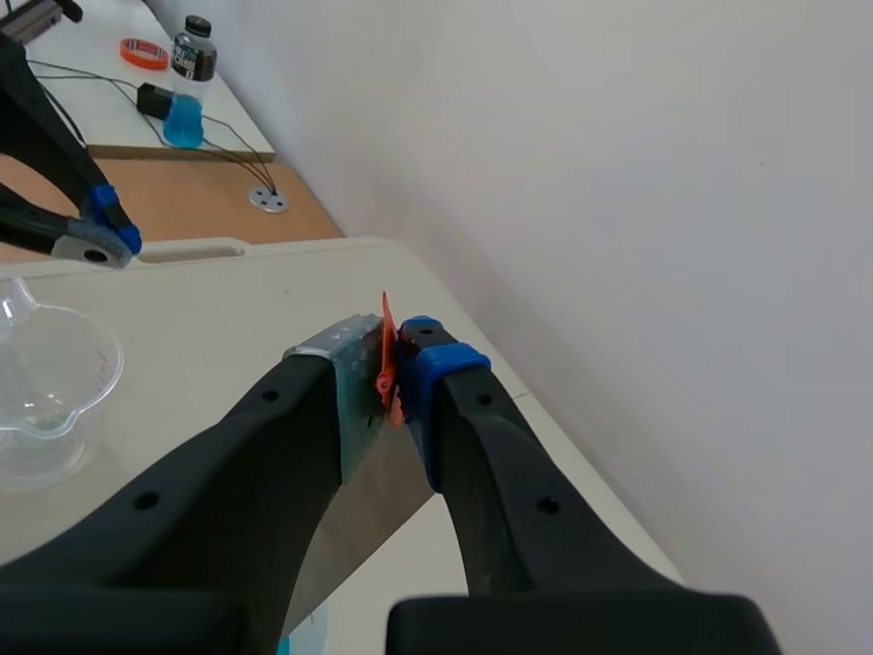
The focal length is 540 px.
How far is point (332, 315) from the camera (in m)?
0.540
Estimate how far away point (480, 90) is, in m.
0.733
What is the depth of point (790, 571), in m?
0.561
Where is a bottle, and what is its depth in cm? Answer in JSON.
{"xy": [195, 55], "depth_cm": 86.9}
